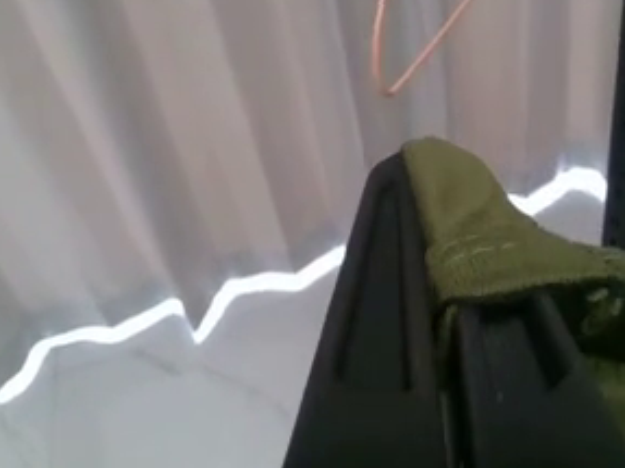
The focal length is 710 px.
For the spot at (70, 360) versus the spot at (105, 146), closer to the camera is the spot at (105, 146).
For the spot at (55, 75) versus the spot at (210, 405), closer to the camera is the spot at (55, 75).
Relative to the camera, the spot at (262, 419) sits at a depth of 1.34 m.
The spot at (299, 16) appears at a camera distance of 1.22 m.
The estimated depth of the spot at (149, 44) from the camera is 1.21 m.
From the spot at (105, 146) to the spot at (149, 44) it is 0.21 m.
